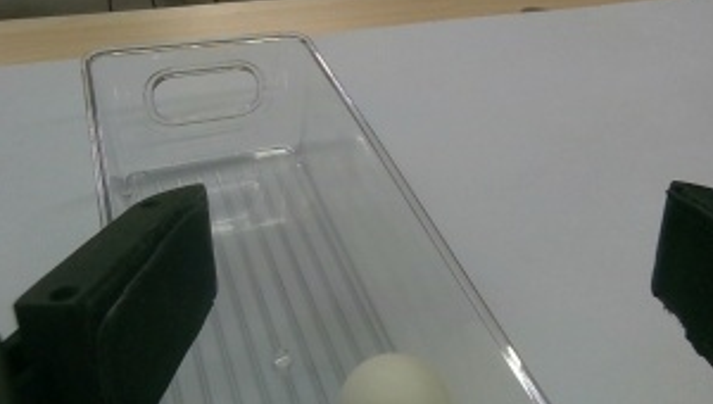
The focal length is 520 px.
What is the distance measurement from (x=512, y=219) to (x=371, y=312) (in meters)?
0.10

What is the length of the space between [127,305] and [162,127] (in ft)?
0.71

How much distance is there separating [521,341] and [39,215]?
0.23 meters

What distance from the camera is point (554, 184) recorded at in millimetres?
310

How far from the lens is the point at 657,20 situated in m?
0.49

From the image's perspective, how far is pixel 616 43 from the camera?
44.3cm

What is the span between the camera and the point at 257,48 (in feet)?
0.81

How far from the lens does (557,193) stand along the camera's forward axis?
0.999 feet

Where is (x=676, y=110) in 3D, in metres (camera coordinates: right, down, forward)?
(0.248, -0.071, 0.383)

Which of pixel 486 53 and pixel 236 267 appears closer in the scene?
pixel 236 267

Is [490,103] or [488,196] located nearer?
[488,196]

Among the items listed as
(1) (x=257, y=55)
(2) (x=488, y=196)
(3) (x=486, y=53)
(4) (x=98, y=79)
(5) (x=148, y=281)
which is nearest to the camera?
(5) (x=148, y=281)

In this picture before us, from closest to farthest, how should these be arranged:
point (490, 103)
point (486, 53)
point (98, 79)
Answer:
point (98, 79) → point (490, 103) → point (486, 53)

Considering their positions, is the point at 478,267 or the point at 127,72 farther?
the point at 478,267

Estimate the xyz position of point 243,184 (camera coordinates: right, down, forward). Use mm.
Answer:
(-60, -10, 279)

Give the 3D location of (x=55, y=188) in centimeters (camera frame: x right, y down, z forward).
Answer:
(-14.9, -0.7, 26.4)

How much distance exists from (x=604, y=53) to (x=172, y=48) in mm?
363

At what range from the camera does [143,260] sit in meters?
0.07

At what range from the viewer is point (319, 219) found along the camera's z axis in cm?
26.9

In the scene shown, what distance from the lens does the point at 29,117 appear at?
11.59 inches

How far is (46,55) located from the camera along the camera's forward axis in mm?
370

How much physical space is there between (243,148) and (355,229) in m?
0.08

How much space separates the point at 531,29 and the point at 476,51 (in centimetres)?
7.5
